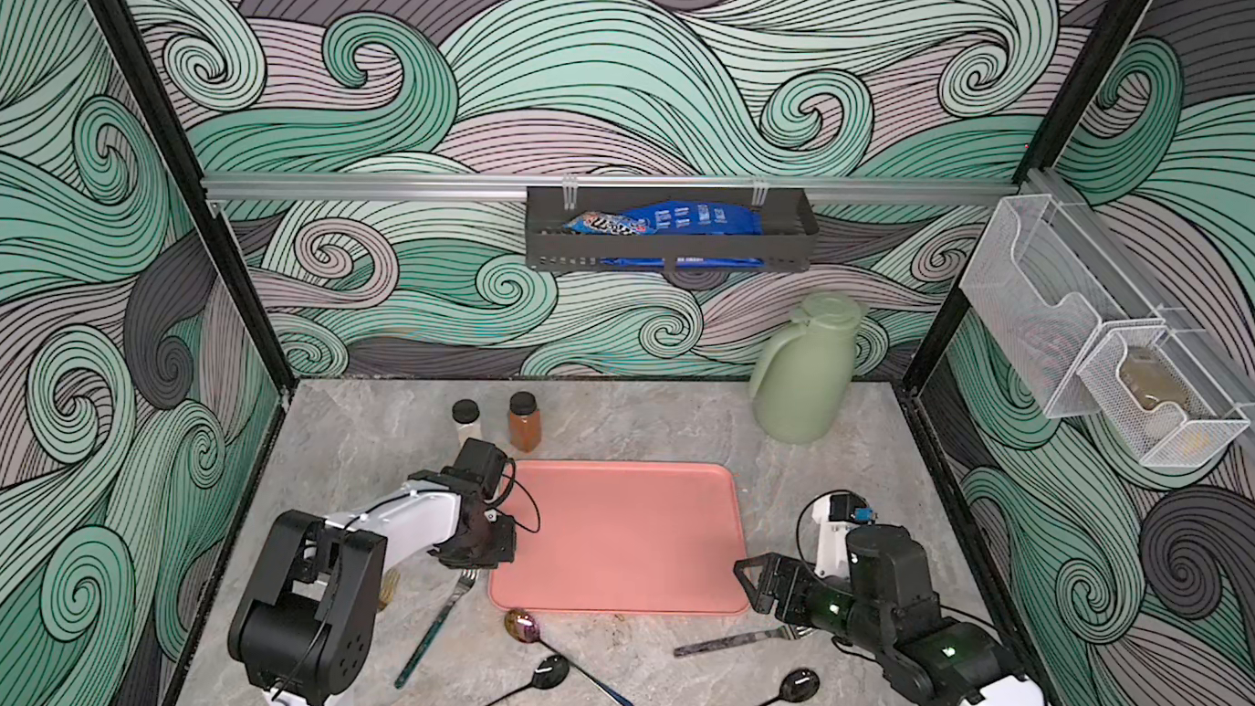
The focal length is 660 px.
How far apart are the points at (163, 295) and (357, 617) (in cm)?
65.9
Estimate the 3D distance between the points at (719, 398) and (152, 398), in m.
0.893
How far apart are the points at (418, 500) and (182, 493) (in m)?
0.509
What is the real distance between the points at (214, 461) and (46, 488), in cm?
33.4
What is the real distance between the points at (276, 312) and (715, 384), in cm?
79.7
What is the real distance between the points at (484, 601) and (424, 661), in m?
0.115
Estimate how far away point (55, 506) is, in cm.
72.2
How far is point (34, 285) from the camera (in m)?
0.694
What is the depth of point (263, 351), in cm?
119.2
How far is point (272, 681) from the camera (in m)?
0.539
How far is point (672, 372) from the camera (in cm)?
127.0
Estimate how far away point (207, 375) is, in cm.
102.8
